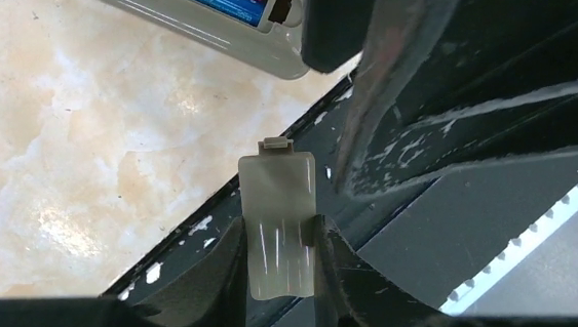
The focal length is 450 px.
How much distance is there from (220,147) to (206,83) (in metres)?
0.029

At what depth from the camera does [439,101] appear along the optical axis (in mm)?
81

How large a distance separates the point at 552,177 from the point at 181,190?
184 mm

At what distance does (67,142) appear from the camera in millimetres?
196

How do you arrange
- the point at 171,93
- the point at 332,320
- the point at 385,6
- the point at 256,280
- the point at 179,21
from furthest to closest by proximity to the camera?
1. the point at 171,93
2. the point at 179,21
3. the point at 256,280
4. the point at 332,320
5. the point at 385,6

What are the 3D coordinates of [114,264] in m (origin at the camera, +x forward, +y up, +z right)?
(0.208, -0.048, -0.083)

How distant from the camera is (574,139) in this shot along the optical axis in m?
0.084

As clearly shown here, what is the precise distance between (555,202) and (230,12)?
18.4 cm

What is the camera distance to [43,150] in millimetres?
195

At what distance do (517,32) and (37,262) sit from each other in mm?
214

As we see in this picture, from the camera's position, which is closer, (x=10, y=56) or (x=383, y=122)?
(x=383, y=122)

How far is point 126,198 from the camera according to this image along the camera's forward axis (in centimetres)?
20.4

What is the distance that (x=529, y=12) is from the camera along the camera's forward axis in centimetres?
6.4

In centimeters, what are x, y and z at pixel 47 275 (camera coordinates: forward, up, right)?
(20.4, -5.2, -11.3)

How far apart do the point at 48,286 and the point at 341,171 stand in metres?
0.171

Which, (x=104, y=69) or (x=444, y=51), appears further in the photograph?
(x=104, y=69)

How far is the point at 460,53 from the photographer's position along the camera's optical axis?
0.228 ft

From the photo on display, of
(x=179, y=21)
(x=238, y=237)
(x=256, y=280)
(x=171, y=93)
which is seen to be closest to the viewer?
(x=238, y=237)

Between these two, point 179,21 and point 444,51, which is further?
point 179,21

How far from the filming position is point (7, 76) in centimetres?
18.9

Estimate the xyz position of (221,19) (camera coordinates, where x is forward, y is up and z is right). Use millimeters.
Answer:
(177, 57, -27)

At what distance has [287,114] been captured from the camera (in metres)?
0.208

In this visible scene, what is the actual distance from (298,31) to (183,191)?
89mm
